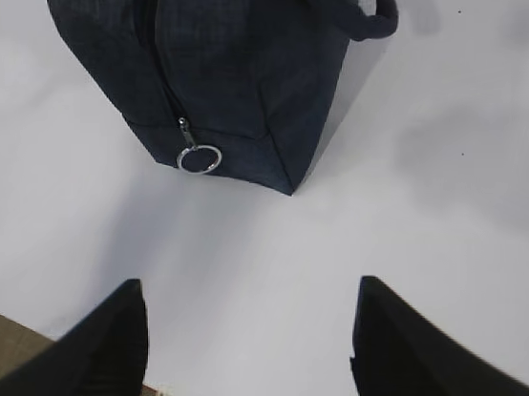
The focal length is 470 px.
Q: Which way is the bag seen at x=222, y=85 from the fingertips, left or right, and how far (m)?
A: Left: 0.009 meters
Q: i need the depth for the bag seen at x=222, y=85
1) 0.151 meters
2) 0.240 meters
A: 2
